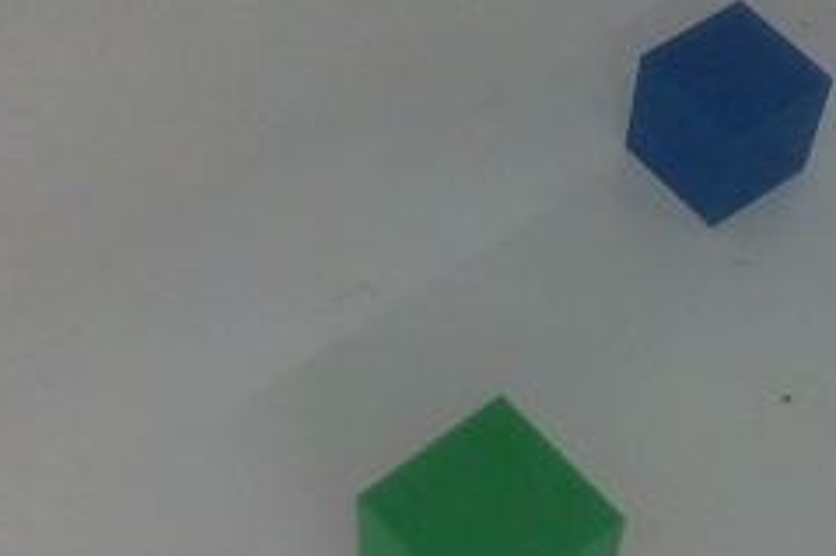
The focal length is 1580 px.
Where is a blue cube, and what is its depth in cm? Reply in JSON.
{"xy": [725, 106], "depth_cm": 57.2}
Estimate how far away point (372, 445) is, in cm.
54.2
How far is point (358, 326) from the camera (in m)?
0.571
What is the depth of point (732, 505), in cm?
53.4
